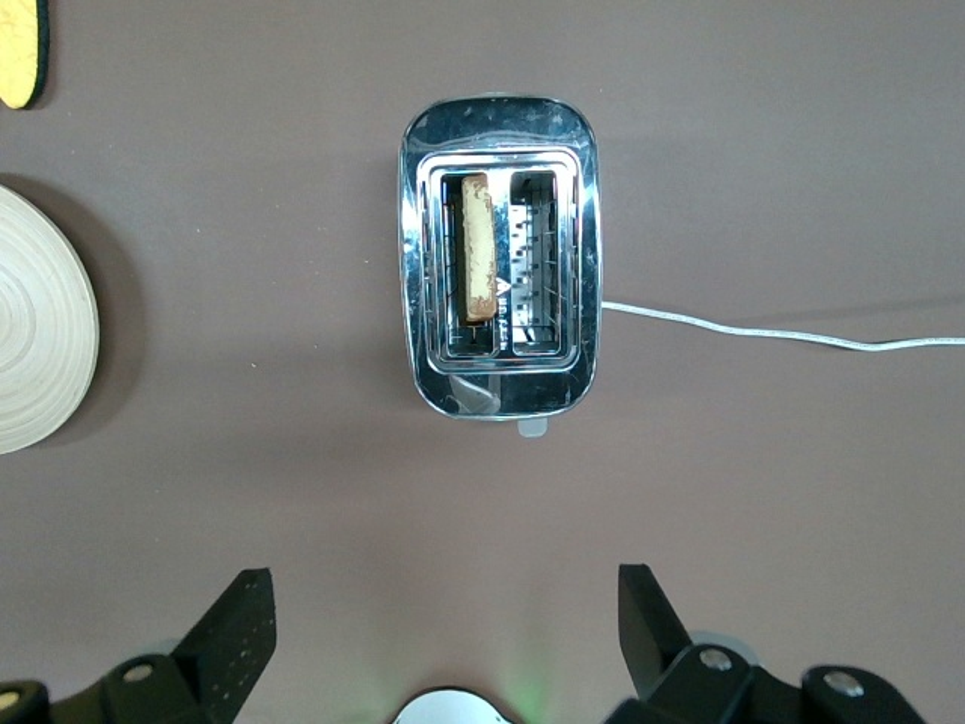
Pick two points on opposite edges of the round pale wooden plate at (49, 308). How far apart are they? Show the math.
True size ~ 22.9 cm
Edges: (49, 222), (49, 435)
Apparent size = 435 - 222 = 213 px
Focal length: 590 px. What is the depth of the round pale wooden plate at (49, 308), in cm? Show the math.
Distance = focal length * true size / apparent size = 590 * 22.9 / 213 = 63.4 cm
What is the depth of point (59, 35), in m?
0.583
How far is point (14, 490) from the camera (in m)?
0.681
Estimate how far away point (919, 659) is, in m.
0.710
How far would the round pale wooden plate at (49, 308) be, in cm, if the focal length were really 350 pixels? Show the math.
Distance = focal length * true size / apparent size = 350 * 22.9 / 213 = 37.6 cm
